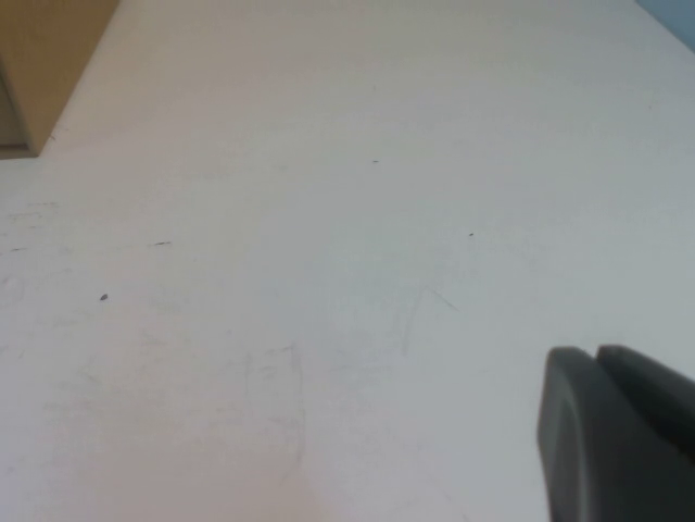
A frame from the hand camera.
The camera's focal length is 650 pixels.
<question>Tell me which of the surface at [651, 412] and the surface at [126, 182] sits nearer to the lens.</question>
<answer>the surface at [651, 412]</answer>
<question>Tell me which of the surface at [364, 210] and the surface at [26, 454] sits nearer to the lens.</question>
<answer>the surface at [26, 454]</answer>
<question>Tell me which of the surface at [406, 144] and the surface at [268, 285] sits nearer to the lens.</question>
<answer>the surface at [268, 285]</answer>
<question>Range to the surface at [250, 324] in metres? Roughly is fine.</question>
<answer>0.32 meters</answer>
